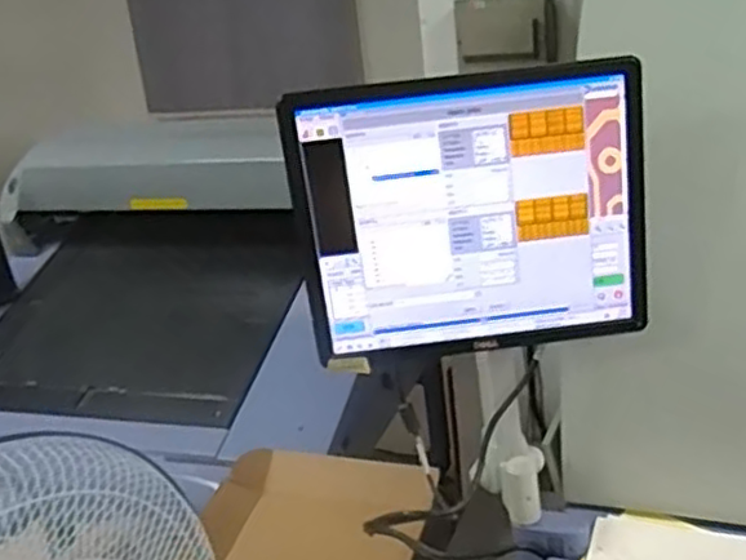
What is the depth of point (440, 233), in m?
0.841
